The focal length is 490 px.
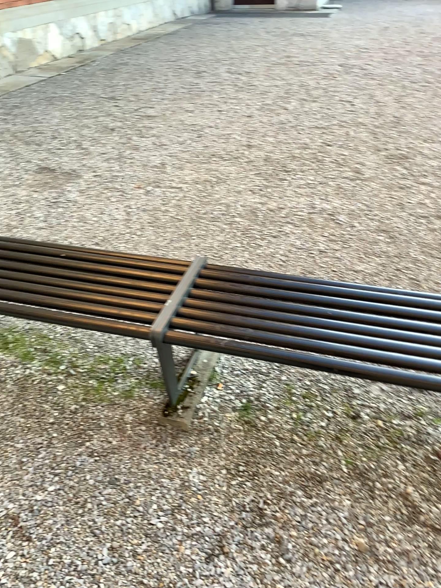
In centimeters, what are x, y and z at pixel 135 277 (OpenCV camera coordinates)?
(-34, -7, 196)

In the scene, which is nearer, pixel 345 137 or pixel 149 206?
pixel 149 206

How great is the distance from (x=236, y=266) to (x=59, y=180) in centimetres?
206

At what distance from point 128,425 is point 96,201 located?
2.27 meters

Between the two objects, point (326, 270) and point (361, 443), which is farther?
point (326, 270)

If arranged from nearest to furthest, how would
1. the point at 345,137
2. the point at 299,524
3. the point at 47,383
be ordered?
1. the point at 299,524
2. the point at 47,383
3. the point at 345,137

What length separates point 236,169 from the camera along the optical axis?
4256 mm

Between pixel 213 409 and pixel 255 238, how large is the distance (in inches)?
58.5

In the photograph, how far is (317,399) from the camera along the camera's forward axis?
203cm

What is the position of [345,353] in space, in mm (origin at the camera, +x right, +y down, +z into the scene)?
(401, 192, 1571)

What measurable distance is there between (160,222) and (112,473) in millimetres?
2047

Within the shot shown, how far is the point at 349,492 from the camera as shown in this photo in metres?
1.68

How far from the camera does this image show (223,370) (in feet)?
7.15

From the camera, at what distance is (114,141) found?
4.97 metres

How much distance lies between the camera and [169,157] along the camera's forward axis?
14.9 ft

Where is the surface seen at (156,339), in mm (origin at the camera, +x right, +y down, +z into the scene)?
(-222, 158, 1680)

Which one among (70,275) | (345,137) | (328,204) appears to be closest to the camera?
(70,275)

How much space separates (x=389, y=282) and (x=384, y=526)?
1.48 metres

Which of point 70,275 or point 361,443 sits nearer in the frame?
point 361,443

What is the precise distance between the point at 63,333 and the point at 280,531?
1.42 m

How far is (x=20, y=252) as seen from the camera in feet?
7.19

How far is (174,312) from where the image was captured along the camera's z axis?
175 cm

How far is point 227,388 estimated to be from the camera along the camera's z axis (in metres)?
2.10
